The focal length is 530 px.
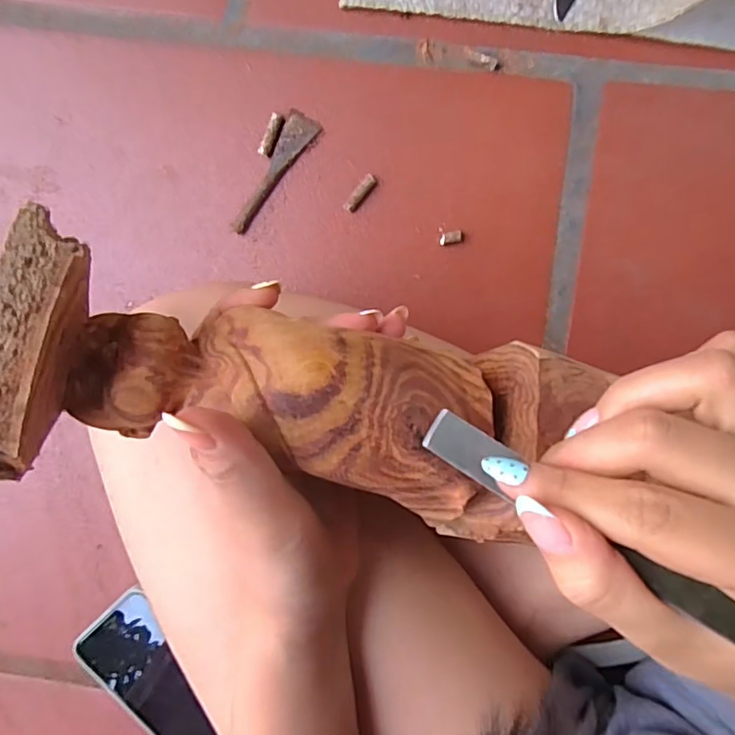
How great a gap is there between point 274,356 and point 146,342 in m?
0.04

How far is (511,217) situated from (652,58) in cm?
15.1

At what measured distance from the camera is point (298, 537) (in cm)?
19.0

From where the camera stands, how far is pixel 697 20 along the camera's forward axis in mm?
361

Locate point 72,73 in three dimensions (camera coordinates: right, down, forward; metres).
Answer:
(-0.230, -0.230, 0.422)

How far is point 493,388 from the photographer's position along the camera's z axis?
233 millimetres

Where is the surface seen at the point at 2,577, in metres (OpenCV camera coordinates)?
(-0.287, 0.166, 0.437)

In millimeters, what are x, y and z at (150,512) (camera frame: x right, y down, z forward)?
(-119, 80, 301)

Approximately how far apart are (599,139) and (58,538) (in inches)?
20.13

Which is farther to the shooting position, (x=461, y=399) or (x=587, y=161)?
(x=587, y=161)

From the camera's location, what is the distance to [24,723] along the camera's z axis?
463 mm

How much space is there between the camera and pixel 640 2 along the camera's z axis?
363mm

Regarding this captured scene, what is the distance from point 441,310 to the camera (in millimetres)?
394

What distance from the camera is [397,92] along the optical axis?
1.289 feet

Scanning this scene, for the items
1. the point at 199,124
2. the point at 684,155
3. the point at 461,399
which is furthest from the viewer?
the point at 199,124

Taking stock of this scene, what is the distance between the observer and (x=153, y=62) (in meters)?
0.41

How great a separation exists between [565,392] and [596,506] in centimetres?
7.7

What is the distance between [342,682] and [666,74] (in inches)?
17.27

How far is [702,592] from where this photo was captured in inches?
5.86

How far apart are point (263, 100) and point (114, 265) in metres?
0.17

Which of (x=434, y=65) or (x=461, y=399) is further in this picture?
(x=434, y=65)

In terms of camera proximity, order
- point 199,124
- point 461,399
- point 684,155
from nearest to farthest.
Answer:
point 461,399 → point 684,155 → point 199,124
